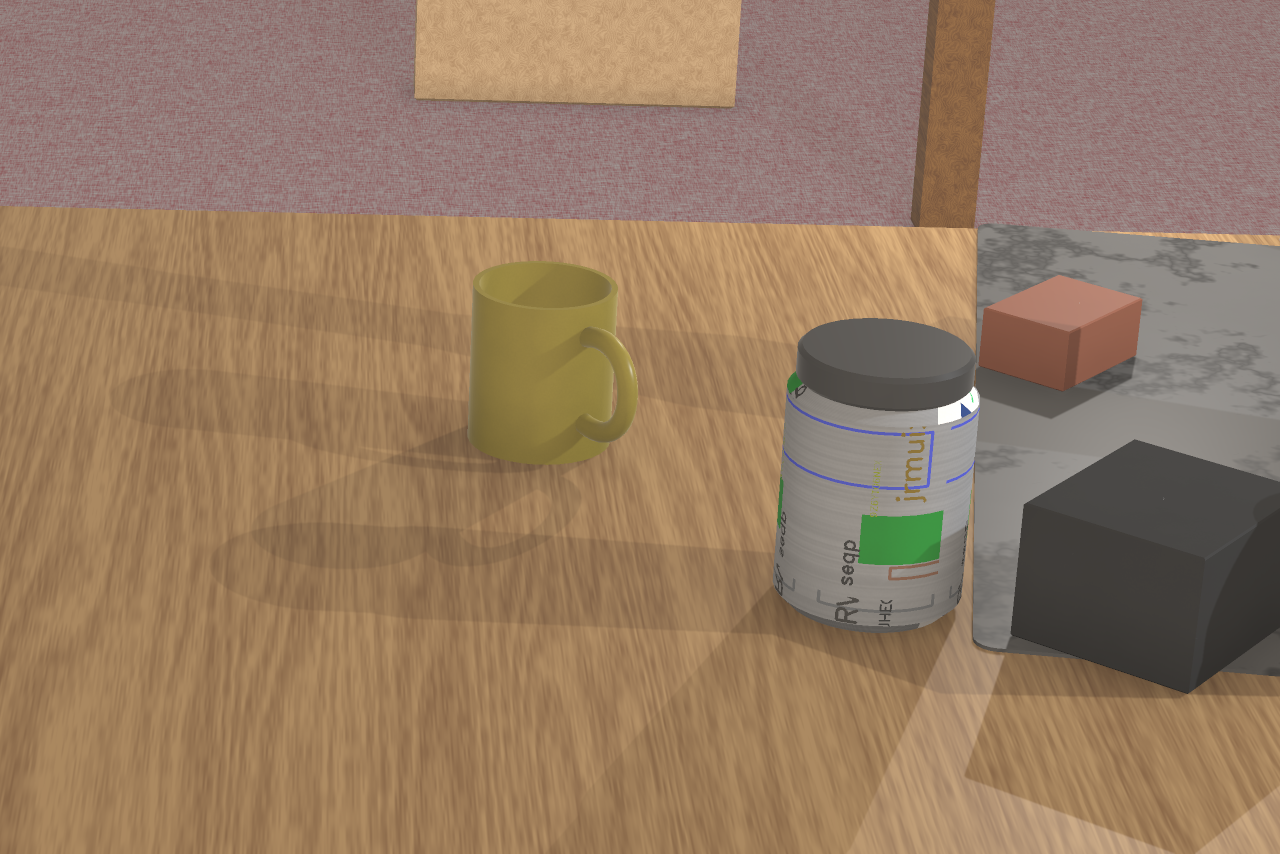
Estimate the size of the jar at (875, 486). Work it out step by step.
Physical span ≈ 13.6 cm
Edge pixels: (863, 631), (889, 319)
Apparent span = √((889 - 863)² + (631 - 319)²) = 313 px
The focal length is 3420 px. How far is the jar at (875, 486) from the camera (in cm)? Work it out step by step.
Distance = focal length · physical span / apparent span = 3420 · 13.6 / 313 = 148.6 cm
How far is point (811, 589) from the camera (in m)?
1.469
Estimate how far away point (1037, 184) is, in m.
4.175
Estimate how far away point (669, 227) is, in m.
1.967
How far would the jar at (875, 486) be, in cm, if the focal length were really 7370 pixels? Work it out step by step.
Distance = focal length · physical span / apparent span = 7370 · 13.6 / 313 = 320.2 cm
